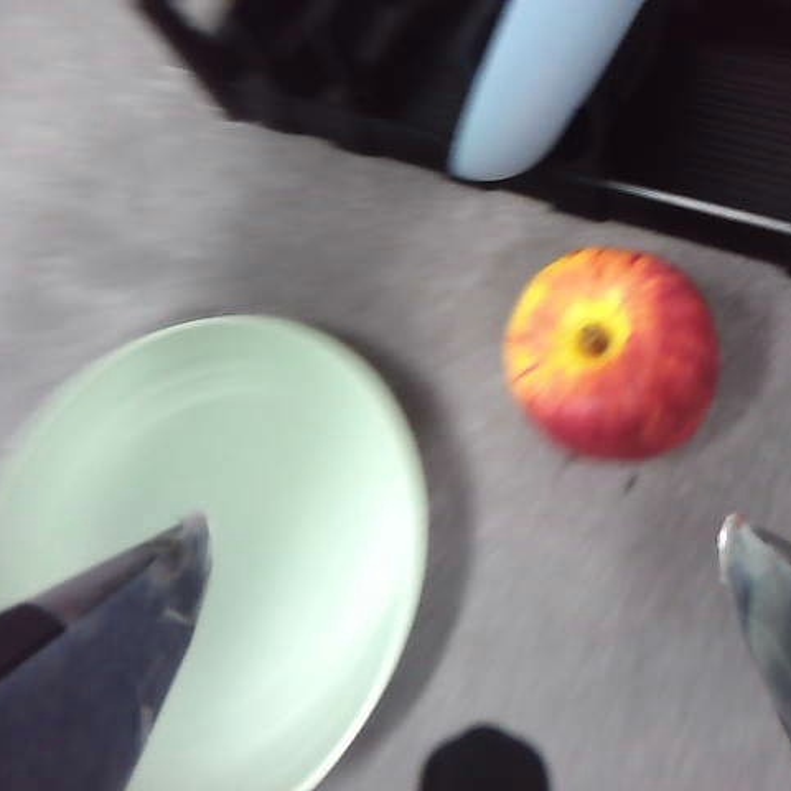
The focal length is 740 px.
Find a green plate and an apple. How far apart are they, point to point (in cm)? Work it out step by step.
Green plate: pixel (249, 421), depth: about 33.1 cm
Apple: pixel (612, 346), depth: about 23.2 cm
Gap across the image: about 14.5 cm
Depth gap = 33.1 - 23.2 = 9.9 cm
Distance = sqrt(gap across the image^2 + depth gap^2) = sqrt(14.5^2 + 9.9^2) = 17.6 cm
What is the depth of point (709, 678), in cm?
24.7
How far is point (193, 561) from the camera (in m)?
0.12
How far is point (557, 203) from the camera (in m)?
0.32
